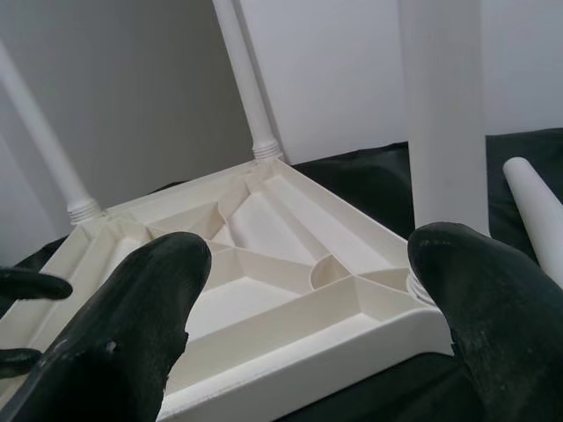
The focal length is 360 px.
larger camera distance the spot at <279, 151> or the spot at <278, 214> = The spot at <279, 151>.
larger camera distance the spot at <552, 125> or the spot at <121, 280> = The spot at <552, 125>.
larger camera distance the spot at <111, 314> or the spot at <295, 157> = The spot at <295, 157>.
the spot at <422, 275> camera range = 0.096 m.
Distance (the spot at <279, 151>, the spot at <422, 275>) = 0.562 m.
